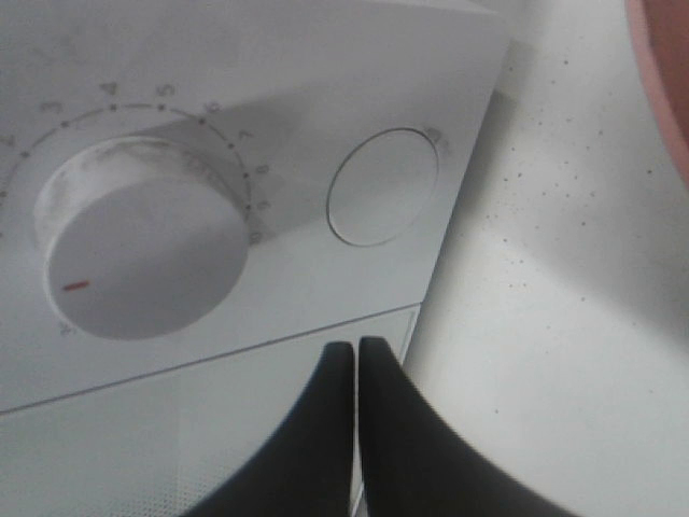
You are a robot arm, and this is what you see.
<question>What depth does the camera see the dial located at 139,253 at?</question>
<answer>Roughly 0.094 meters.</answer>
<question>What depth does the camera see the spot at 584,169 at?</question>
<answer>Roughly 0.142 meters.</answer>
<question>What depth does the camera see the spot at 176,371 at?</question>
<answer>Roughly 0.136 meters.</answer>
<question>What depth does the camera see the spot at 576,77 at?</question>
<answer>Roughly 0.141 meters.</answer>
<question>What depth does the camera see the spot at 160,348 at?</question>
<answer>Roughly 0.130 meters.</answer>
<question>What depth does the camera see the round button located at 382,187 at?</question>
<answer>Roughly 0.137 meters.</answer>
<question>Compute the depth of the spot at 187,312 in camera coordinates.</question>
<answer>I'd say 0.107 meters.</answer>
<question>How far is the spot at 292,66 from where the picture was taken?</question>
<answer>It's 0.108 meters away.</answer>
